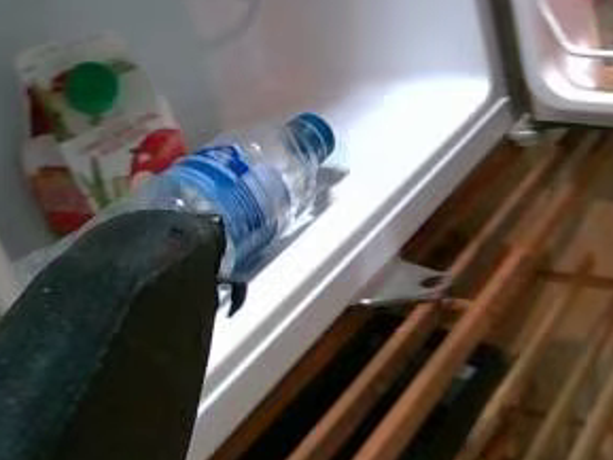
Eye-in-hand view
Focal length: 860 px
(1) What's the distance from my viewpoint to the spot at x=493, y=13 (meters)? Number only.
Solution: 0.493
(2) Point to a juice carton, then give the depth in meters.
Solution: x=94, y=111, 0.478 meters
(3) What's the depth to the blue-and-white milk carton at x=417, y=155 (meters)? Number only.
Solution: not found
(4) distance camera the spot at x=569, y=90
Measure in meters. Number only.
Solution: 0.482
